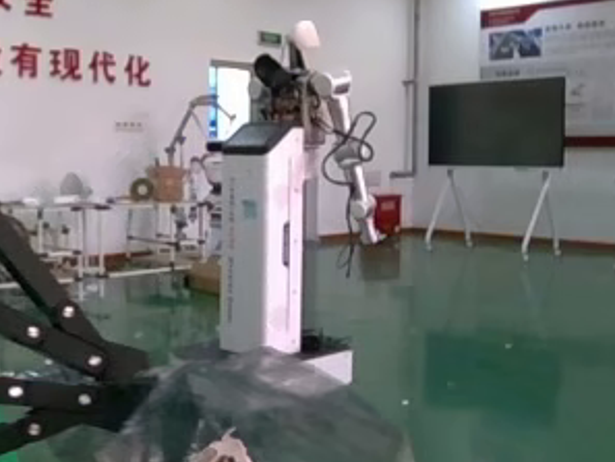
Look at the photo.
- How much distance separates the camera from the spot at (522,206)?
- 305.3 inches.
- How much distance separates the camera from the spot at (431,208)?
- 325.9 inches.
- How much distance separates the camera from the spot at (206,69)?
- 275.9 inches.
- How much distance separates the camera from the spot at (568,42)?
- 298.2 inches.
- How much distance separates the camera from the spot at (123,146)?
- 256.8 inches.
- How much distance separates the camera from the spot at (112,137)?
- 253.7 inches.
